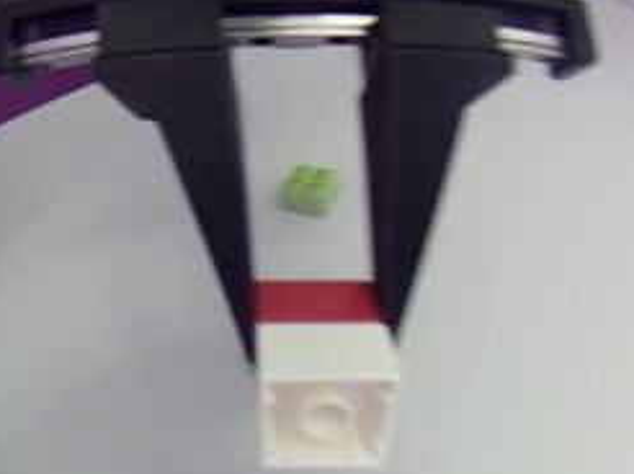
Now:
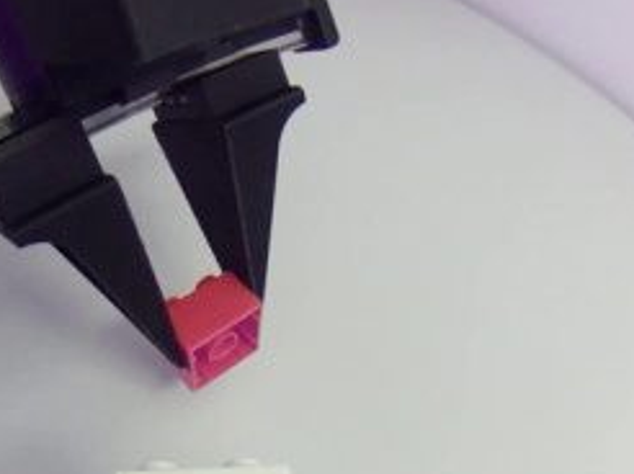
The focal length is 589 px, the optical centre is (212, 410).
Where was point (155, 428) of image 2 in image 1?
[488, 439]
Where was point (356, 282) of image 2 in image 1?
out of view
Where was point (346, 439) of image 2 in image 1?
[628, 465]
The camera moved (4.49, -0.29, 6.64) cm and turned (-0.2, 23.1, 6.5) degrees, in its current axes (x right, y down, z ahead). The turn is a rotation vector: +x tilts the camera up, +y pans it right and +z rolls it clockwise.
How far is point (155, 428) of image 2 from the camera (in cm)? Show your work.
Same point in image 1: (488, 439)
Lens distortion: too large to triangulate
Depth ≈ 24.2 cm
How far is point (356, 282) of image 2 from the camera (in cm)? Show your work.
Same point in image 1: out of view, so can't triangulate
Depth ≈ 28.6 cm
